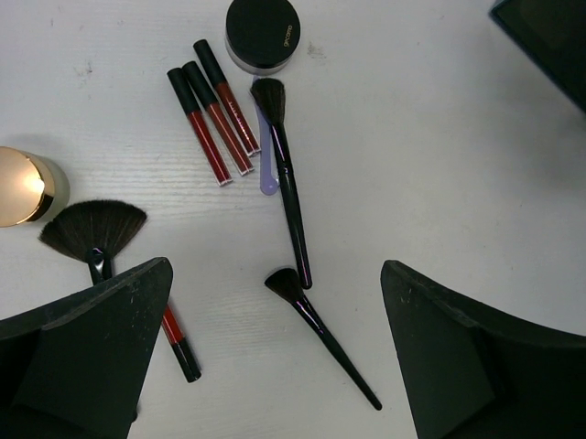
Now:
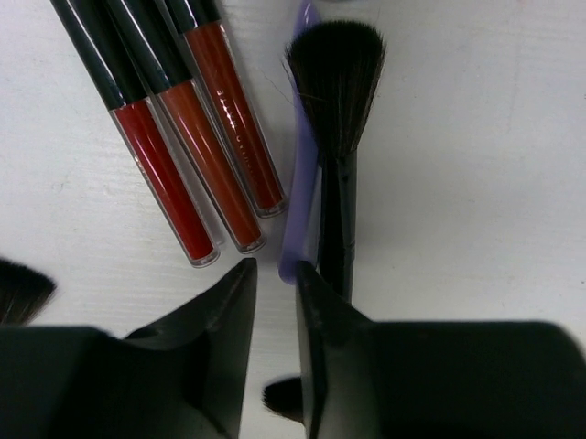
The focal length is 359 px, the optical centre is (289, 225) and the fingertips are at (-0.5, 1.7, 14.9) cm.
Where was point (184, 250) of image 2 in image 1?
[215, 179]
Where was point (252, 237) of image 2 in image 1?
[246, 167]
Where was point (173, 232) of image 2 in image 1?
[211, 169]
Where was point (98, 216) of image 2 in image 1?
[173, 171]
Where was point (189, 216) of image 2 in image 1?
[219, 161]
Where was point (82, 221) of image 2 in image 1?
[166, 173]
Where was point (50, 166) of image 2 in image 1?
[154, 148]
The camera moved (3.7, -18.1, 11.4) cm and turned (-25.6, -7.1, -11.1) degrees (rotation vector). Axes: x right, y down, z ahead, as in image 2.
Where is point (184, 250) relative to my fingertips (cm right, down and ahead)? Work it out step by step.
In image 1: (215, 179)
Lens distortion: small
Corrected for the turn = (215, 179) rotated by (25.6, 7.1, 11.1) degrees = (281, -16)
Shift in y = -16 - 250 = -266 px
Pixels from centre = -16 - 225 = -241 px
Depth = (focal length * move down - pixels from centre * move ahead) / shift = (359 * (-18.1) - (-241) * 11.4) / (-266) = (-6497.9 - (-2747.4)) / (-266) = -3750.5 / (-266) = 14.1 cm
Right of the camera = (x - centre x) * depth / focal length = (184 - 289) * 14.1 / 359 = -4.1 cm
Down from the camera = (y - centre y) * depth / focal length = (250 - 225) * 14.1 / 359 = 1.0 cm
From the fingertips = (right, down, depth) - fingertips = (-4.1, 1.0, 14.1) - (-0.5, 1.7, 14.9) = (-3.6, -0.7, -0.8) cm
If I closed now, would that point be between the fingertips? maybe
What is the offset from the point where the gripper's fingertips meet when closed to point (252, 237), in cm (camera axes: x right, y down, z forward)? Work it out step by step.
In image 1: (246, 167)
Lens distortion: small
Corrected for the turn = (246, 167) rotated by (25.6, 7.1, 11.1) degrees = (319, -27)
Shift in y = -27 - 237 = -264 px
Pixels from centre = -27 - 225 = -252 px
Depth = (focal length * move down - pixels from centre * move ahead) / shift = (359 * (-18.1) - (-252) * 11.4) / (-264) = (-6497.9 - (-2872.8)) / (-264) = -3625.1 / (-264) = 13.7 cm
Right of the camera = (x - centre x) * depth / focal length = (252 - 289) * 13.7 / 359 = -1.4 cm
Down from the camera = (y - centre y) * depth / focal length = (237 - 225) * 13.7 / 359 = 0.5 cm
From the fingertips = (right, down, depth) - fingertips = (-1.4, 0.5, 13.7) - (-0.5, 1.7, 14.9) = (-0.9, -1.2, -1.2) cm
If I closed now, would that point be between the fingertips? maybe
